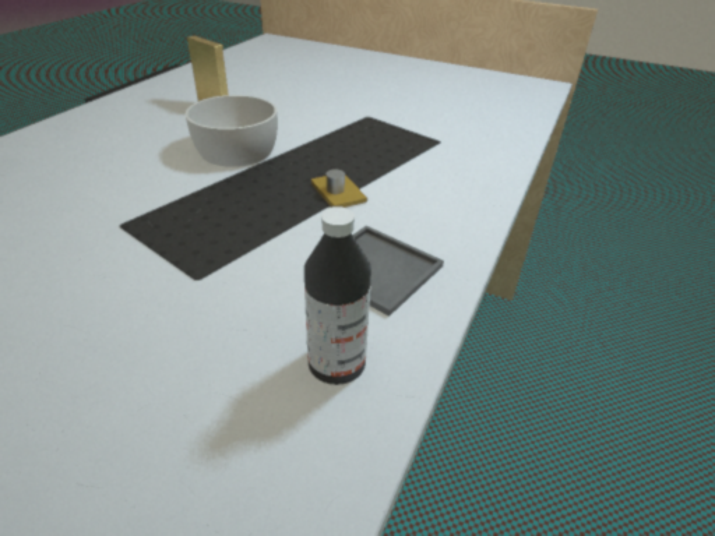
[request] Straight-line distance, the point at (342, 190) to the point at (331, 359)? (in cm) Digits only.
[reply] 40.0
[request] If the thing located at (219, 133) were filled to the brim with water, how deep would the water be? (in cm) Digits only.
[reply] 7.2
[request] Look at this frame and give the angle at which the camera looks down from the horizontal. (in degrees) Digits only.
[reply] 38
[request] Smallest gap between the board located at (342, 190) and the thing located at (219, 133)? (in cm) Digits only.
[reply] 12.1
